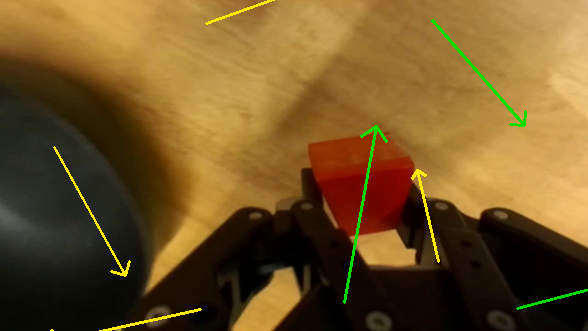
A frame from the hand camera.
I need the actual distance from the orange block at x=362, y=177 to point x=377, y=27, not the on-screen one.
Looks like 3.3 inches.

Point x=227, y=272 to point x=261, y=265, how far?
Somewhere around 1.0 inches.

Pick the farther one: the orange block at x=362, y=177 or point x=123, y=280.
Probably point x=123, y=280.

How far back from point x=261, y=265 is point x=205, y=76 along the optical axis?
My estimate is 2.7 inches.

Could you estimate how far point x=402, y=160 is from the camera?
Roughly 5.4 inches.

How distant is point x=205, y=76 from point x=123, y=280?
Looks like 5.6 inches.

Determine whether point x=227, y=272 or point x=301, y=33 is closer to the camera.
The nearer one is point x=227, y=272.

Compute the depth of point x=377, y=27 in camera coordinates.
The camera is 6.8 inches from point x=377, y=27.

